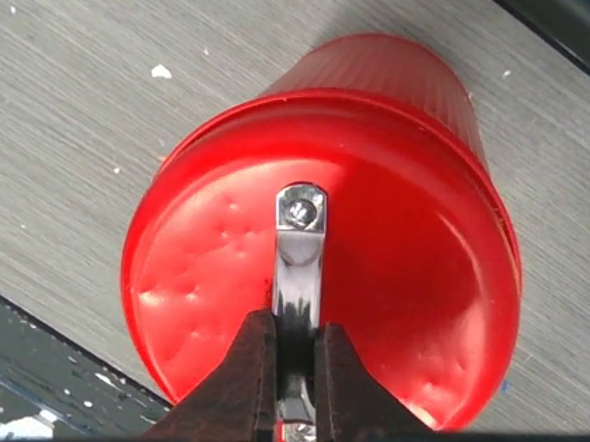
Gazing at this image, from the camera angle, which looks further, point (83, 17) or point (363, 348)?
point (83, 17)

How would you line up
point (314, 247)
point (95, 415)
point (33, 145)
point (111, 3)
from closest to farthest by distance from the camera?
point (314, 247) < point (111, 3) < point (33, 145) < point (95, 415)

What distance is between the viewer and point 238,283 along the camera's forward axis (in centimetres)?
15.1

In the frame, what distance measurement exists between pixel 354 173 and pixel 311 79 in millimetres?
51

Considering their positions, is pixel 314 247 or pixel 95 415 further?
pixel 95 415

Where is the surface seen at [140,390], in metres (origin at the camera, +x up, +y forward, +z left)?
(-0.115, 0.409, 0.105)

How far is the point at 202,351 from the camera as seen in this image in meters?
0.159

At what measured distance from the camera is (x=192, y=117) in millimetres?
327

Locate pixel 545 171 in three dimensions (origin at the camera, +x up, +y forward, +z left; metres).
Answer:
(0.025, 0.300, -0.124)

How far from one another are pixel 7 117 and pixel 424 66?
0.783 ft

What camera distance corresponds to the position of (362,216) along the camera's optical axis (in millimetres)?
139

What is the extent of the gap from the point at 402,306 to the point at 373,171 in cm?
3.4

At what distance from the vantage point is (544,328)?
33.3 centimetres

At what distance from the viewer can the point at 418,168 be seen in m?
0.137

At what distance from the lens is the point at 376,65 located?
0.656 feet

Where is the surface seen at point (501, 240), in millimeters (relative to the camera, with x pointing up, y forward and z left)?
(-5, 144, -49)

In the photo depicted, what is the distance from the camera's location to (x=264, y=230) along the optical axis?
146 millimetres

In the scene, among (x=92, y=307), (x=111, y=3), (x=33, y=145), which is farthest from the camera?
(x=92, y=307)

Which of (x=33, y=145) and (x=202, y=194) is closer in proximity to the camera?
(x=202, y=194)

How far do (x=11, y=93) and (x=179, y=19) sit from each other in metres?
0.108

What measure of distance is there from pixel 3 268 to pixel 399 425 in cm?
36.9

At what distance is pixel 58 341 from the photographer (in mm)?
406

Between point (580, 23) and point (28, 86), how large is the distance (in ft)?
0.906
